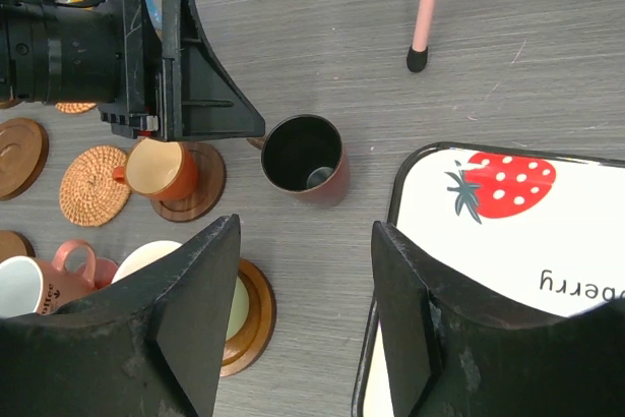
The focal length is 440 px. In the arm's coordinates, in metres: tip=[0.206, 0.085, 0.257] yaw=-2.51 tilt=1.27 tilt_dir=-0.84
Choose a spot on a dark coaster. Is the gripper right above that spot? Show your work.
Dark coaster: pixel (246, 344)
Going straight down, the gripper lands at: (393, 303)
Error right in the image ≈ -0.128 m
Error up in the image ≈ -0.033 m
Image right, in the arm's axes = (cos(yaw), sin(yaw)) = (cos(-2.51), sin(-2.51)) = (-0.807, -0.590)
Image up, in the arm's axes = (-sin(yaw), cos(yaw)) = (0.590, -0.807)
Move = error right × image right + error up × image up = -0.128 × (-0.807, -0.590) + (-0.033) × (0.590, -0.807) = (0.084, 0.102) m
Target = tip + move = (0.206, 0.085) + (0.084, 0.102) = (0.290, 0.187) m
Length of the move = √(0.084² + 0.102²) = 0.132 m
Lined up (within 0.02 m)? 0.132 ≥ 0.02, so no
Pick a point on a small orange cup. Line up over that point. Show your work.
Small orange cup: pixel (160, 169)
Going straight down, the gripper lands at: (393, 303)
Error right in the image ≈ -0.202 m
Error up in the image ≈ 0.120 m
Image right, in the arm's axes = (cos(yaw), sin(yaw)) = (cos(-2.51), sin(-2.51)) = (-0.807, -0.590)
Image up, in the arm's axes = (-sin(yaw), cos(yaw)) = (0.590, -0.807)
Move = error right × image right + error up × image up = -0.202 × (-0.807, -0.590) + 0.120 × (0.590, -0.807) = (0.234, 0.022) m
Target = tip + move = (0.206, 0.085) + (0.234, 0.022) = (0.440, 0.107) m
Length of the move = √(0.234² + 0.022²) = 0.235 m
Lined up before moving (within 0.02 m)? 0.235 ≥ 0.02, so no
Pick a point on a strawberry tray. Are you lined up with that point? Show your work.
Strawberry tray: pixel (569, 230)
Going straight down, the gripper lands at: (393, 303)
Error right in the image ≈ 0.144 m
Error up in the image ≈ 0.052 m
Image right, in the arm's axes = (cos(yaw), sin(yaw)) = (cos(-2.51), sin(-2.51)) = (-0.807, -0.590)
Image up, in the arm's axes = (-sin(yaw), cos(yaw)) = (0.590, -0.807)
Move = error right × image right + error up × image up = 0.144 × (-0.807, -0.590) + 0.052 × (0.590, -0.807) = (-0.086, -0.127) m
Target = tip + move = (0.206, 0.085) + (-0.086, -0.127) = (0.120, -0.042) m
Length of the move = √((-0.086)² + (-0.127)²) = 0.153 m
Lined up (within 0.02 m)? 0.153 ≥ 0.02, so no
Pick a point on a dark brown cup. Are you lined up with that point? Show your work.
Dark brown cup: pixel (303, 156)
Going straight down, the gripper lands at: (393, 303)
Error right in the image ≈ -0.068 m
Error up in the image ≈ 0.127 m
Image right, in the arm's axes = (cos(yaw), sin(yaw)) = (cos(-2.51), sin(-2.51)) = (-0.807, -0.590)
Image up, in the arm's axes = (-sin(yaw), cos(yaw)) = (0.590, -0.807)
Move = error right × image right + error up × image up = -0.068 × (-0.807, -0.590) + 0.127 × (0.590, -0.807) = (0.130, -0.062) m
Target = tip + move = (0.206, 0.085) + (0.130, -0.062) = (0.336, 0.023) m
Length of the move = √(0.130² + (-0.062)²) = 0.144 m
Lined up (within 0.02 m)? 0.144 ≥ 0.02, so no
